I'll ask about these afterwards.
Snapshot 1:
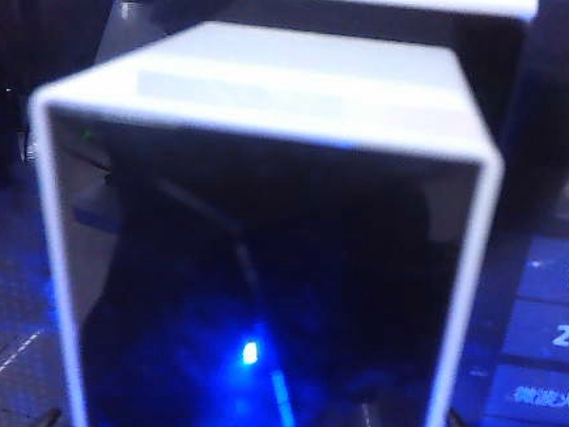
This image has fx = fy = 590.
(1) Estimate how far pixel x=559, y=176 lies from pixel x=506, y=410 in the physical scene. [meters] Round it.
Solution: roughly 0.06 m
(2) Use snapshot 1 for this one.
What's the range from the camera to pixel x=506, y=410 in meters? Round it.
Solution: roughly 0.13 m
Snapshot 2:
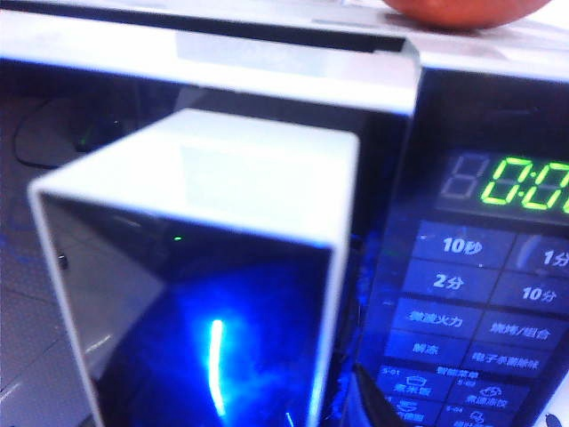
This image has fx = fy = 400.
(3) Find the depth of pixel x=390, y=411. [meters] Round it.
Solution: roughly 0.08 m
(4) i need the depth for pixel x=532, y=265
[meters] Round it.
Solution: roughly 0.12 m
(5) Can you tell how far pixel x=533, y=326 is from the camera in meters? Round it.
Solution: roughly 0.13 m
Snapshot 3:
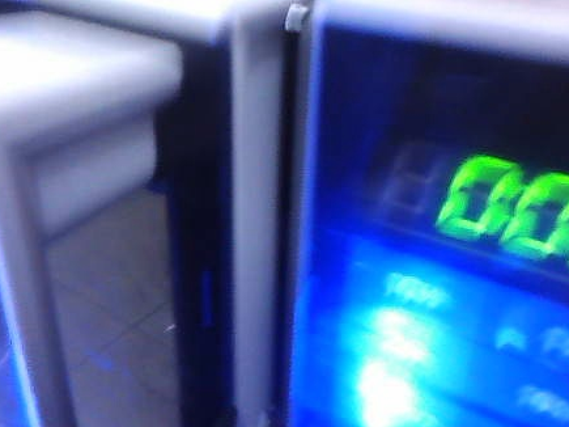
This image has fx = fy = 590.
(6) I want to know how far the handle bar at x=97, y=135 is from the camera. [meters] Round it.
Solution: roughly 0.08 m
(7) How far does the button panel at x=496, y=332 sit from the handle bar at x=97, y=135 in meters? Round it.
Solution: roughly 0.08 m
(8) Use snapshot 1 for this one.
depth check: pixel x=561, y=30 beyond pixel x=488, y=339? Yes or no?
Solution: no
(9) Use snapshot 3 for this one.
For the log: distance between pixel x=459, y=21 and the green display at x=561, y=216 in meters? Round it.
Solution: roughly 0.03 m
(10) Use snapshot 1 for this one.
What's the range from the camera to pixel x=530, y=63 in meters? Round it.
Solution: roughly 0.10 m
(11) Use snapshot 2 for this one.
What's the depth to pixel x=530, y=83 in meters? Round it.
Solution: roughly 0.10 m
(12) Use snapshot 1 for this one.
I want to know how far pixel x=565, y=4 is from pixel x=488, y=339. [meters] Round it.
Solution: roughly 0.07 m
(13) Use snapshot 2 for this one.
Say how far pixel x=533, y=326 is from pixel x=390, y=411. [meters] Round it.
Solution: roughly 0.08 m
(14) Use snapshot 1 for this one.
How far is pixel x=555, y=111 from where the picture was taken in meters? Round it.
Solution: roughly 0.10 m
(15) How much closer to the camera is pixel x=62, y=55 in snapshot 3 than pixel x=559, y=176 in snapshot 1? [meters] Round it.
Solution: 0.02 m
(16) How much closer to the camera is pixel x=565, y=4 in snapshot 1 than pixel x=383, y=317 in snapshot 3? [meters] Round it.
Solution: 0.03 m
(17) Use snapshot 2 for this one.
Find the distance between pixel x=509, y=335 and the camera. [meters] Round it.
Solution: roughly 0.14 m
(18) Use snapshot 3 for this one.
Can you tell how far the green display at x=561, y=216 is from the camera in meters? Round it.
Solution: roughly 0.09 m
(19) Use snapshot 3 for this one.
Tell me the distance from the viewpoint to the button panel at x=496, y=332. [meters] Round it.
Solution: roughly 0.11 m
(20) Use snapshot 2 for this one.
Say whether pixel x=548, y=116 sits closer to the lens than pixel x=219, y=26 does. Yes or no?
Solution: yes
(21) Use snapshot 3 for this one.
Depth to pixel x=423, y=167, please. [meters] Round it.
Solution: roughly 0.10 m
